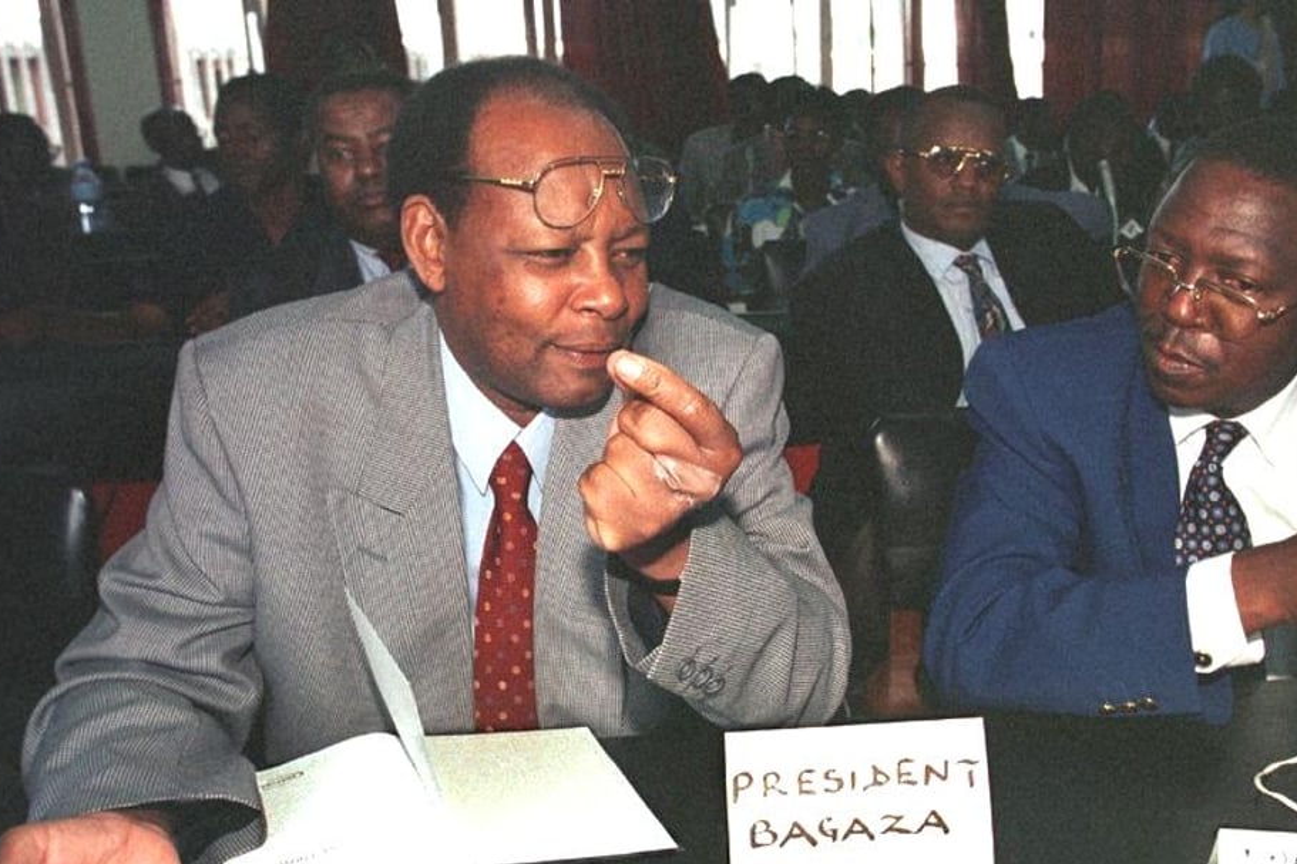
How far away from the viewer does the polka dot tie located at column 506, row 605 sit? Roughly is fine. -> 2.0 m.
